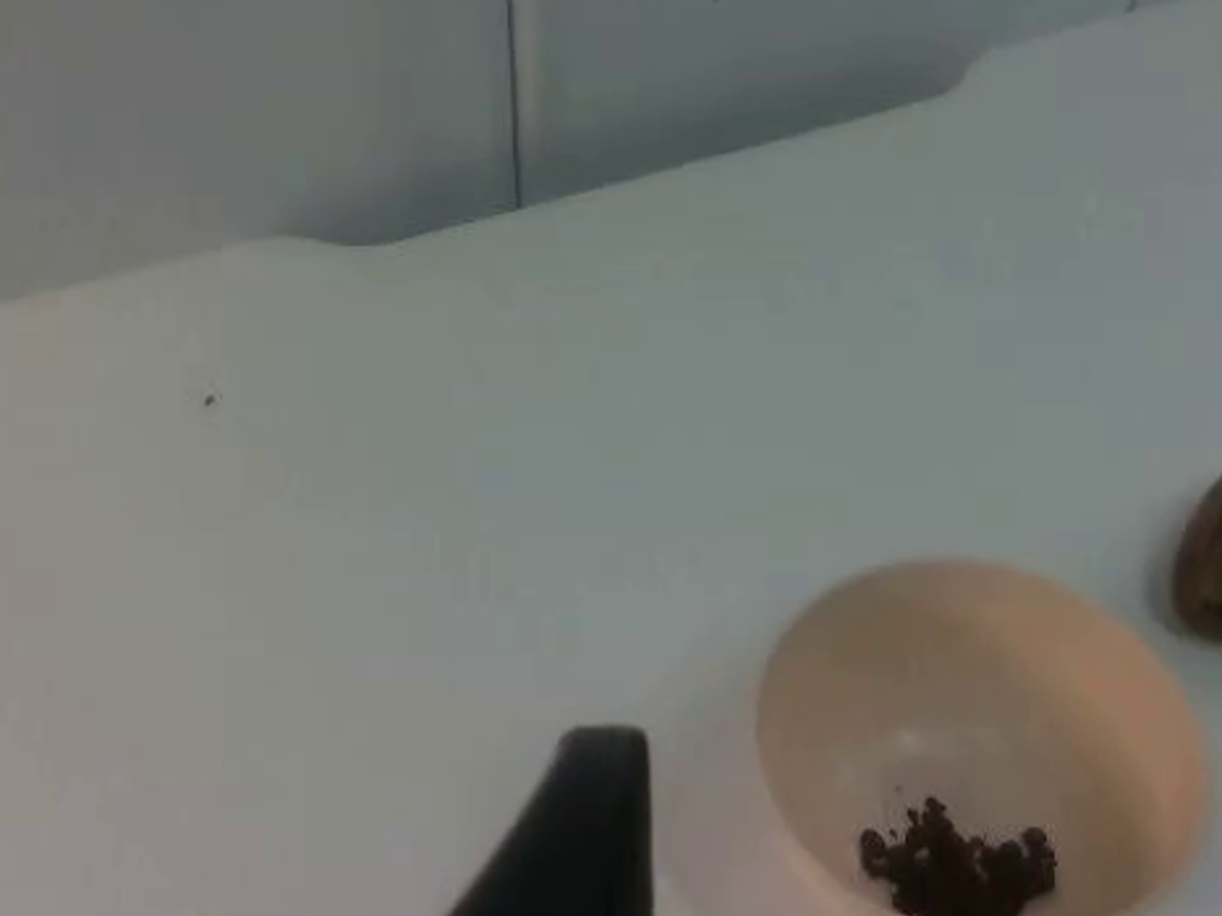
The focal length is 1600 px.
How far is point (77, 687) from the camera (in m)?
0.591
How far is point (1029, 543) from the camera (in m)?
0.665
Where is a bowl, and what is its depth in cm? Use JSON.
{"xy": [972, 684], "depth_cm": 58.1}
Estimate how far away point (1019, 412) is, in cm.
72.1
